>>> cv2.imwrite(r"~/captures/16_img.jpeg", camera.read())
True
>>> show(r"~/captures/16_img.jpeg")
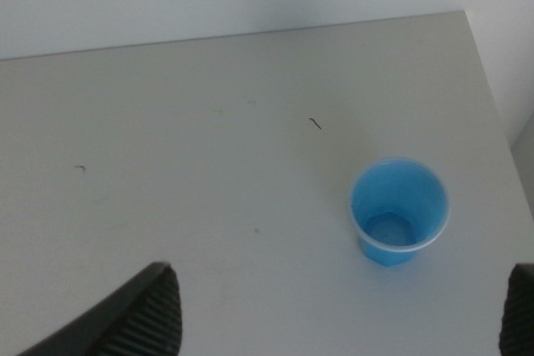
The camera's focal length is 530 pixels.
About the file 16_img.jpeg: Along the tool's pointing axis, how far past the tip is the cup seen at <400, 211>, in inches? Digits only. 11.8
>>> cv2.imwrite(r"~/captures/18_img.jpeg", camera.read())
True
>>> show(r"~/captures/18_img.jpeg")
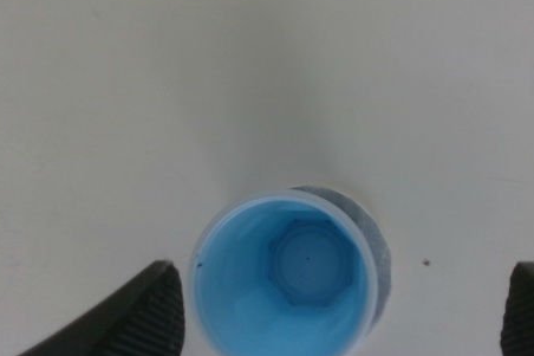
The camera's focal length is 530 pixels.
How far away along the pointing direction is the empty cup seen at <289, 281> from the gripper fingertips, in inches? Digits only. 5.4
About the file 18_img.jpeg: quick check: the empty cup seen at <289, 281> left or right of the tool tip left
